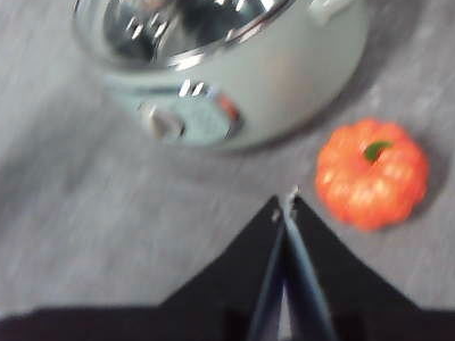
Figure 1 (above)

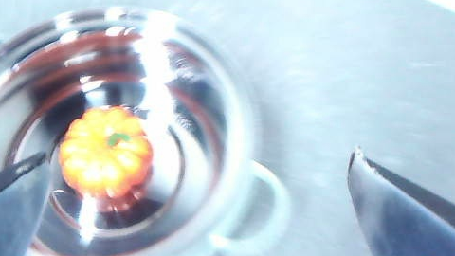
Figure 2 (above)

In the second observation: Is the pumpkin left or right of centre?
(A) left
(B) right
(A)
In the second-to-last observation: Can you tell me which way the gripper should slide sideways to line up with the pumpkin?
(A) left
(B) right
(B)
